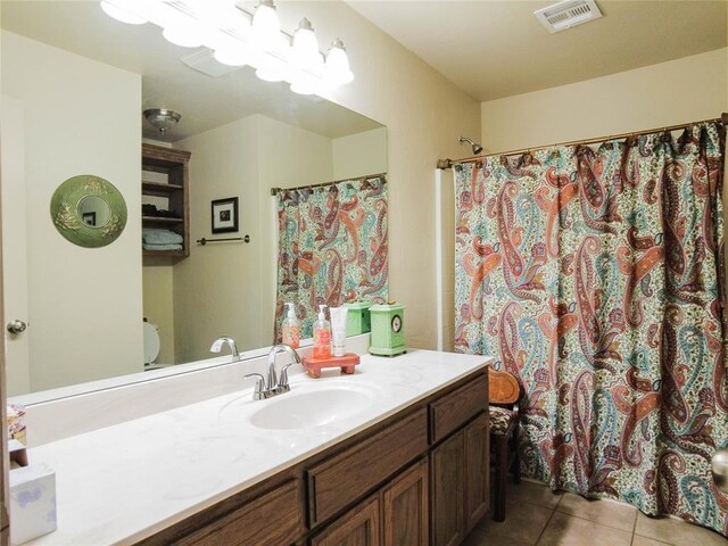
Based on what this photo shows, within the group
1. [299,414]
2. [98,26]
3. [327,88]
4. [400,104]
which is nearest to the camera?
[98,26]

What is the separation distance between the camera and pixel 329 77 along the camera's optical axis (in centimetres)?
180

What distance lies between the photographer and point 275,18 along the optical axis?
4.80ft

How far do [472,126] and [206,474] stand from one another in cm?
280

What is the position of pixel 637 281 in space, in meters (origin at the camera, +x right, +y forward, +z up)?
(1.29, 2.07, -0.04)

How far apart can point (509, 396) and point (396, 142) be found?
1.46m

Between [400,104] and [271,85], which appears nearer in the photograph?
[271,85]

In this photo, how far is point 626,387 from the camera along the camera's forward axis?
2102mm

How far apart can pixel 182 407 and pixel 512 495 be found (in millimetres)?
1808

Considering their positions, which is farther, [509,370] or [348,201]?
[509,370]

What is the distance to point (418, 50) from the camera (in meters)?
2.36

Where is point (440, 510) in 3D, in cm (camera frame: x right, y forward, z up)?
(27, 153, -83)

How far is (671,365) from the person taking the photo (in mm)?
2021

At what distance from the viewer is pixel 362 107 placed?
2.03 m

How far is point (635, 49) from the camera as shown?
7.79 feet

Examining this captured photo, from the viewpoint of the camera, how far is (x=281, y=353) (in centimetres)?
163

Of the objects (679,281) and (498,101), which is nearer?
(679,281)

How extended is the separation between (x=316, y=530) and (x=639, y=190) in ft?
6.62

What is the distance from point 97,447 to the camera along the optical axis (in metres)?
1.02

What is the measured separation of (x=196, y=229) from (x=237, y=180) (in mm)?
241

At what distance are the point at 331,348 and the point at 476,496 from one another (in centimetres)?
85

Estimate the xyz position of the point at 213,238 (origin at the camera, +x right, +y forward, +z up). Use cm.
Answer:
(-50, 146, 12)

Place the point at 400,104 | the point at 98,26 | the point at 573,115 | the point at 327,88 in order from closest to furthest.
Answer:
the point at 98,26, the point at 327,88, the point at 400,104, the point at 573,115
